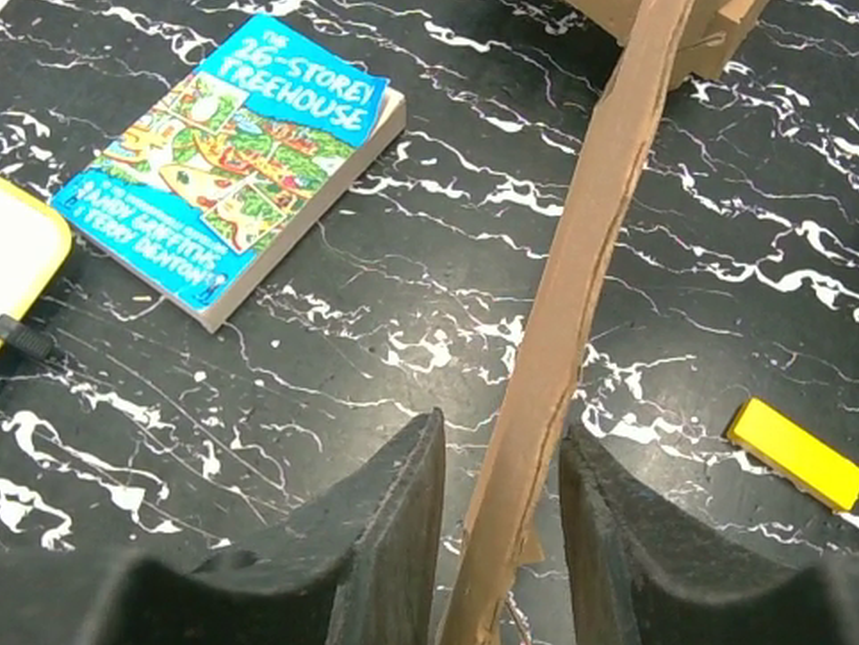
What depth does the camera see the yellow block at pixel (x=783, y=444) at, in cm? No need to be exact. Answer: The yellow block at pixel (x=783, y=444) sits about 44 centimeters away.
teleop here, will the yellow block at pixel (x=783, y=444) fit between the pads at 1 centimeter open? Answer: no
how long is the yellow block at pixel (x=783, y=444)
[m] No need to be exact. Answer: Estimated 0.09 meters.
